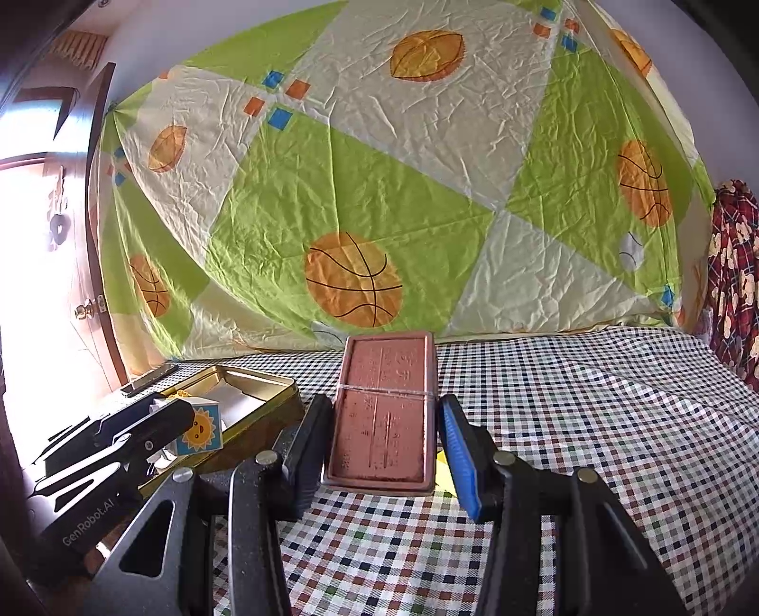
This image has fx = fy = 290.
The copper-brown rectangular box at (383, 439) width, in centimetres?
4.0 centimeters
Can you tell how far the copper-brown rectangular box at (383, 439) is from the camera, in centimetres?
10.5 centimeters
